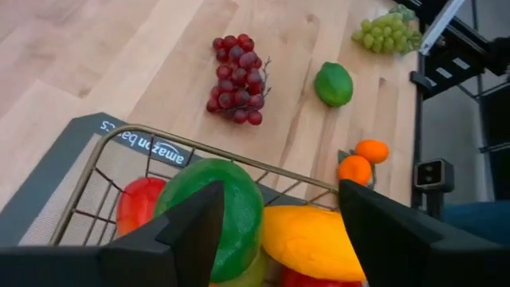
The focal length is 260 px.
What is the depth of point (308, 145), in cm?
36.5
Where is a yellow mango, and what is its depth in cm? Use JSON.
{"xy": [305, 238], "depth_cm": 19.9}
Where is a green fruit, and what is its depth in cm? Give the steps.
Pixel: (333, 80)
Edge pixels: (319, 70), (349, 100)
Apparent size = √((349 - 319)² + (100 - 70)²) = 42 px
True size ≈ 6.2 cm
Depth = focal length · true size / apparent size = 260 · 6.2 / 42 = 38.4 cm
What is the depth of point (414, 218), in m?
0.07
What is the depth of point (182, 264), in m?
0.06
